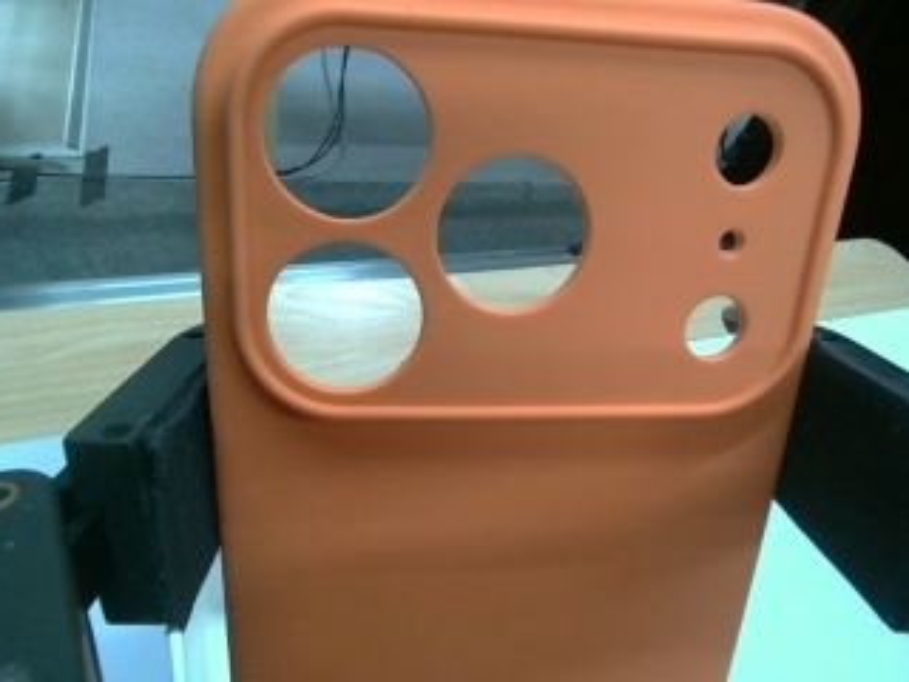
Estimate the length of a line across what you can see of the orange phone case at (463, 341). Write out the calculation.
True size ≈ 7.5 cm
Endpoints: (208, 341), (808, 341)
Size in the image = 808 - 208 = 600 px
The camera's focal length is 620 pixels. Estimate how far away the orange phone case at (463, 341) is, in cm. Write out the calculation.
Distance = focal length * true size / size in the image = 620 * 7.5 / 600 = 7.8 cm
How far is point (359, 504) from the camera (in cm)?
8.0
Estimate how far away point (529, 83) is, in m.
0.066
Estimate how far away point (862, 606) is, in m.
0.312
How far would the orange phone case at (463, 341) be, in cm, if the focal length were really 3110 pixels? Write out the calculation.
Distance = focal length * true size / size in the image = 3110 * 7.5 / 600 = 38.9 cm
